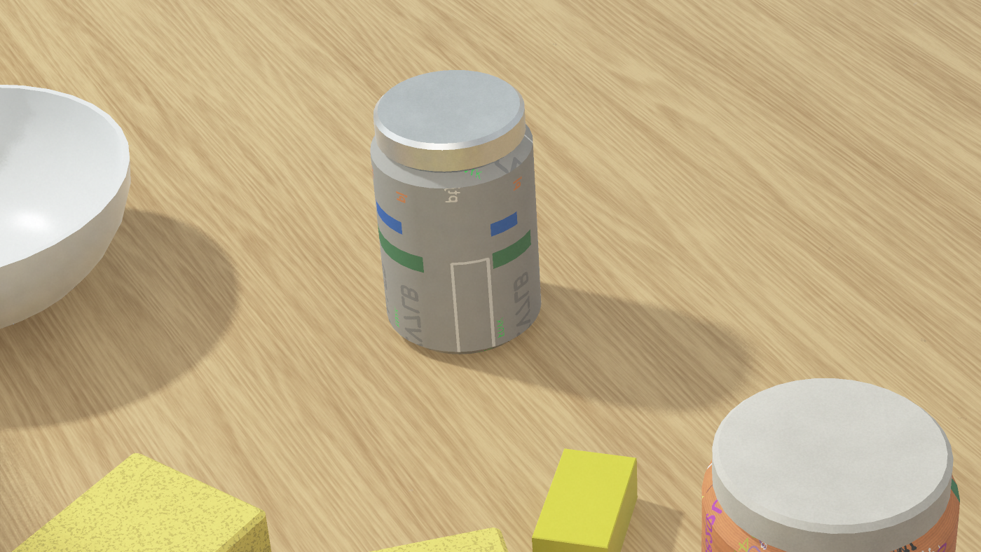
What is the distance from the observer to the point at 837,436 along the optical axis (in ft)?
2.326

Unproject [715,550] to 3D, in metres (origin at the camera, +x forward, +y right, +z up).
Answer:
(0.709, 0.075, -0.092)

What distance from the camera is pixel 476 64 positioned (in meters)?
1.205

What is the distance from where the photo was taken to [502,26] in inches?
48.83

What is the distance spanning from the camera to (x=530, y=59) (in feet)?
3.958

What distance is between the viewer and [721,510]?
2.316 ft

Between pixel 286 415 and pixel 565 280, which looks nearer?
pixel 286 415

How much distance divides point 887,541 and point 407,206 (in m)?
0.328

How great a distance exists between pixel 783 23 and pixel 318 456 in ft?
1.456

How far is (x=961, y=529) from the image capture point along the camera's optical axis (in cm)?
87.0

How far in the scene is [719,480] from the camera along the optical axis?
0.698 meters

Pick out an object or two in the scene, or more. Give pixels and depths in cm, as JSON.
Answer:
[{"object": "jar", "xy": [456, 211], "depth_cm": 93.2}]

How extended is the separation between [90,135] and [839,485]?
515 millimetres

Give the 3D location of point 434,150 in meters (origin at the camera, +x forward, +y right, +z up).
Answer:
(0.918, -0.024, 0.054)

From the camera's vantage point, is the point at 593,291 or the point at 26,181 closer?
the point at 593,291

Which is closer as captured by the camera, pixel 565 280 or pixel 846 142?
pixel 565 280

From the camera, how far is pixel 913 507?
67.9cm

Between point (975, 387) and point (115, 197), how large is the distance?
405 millimetres
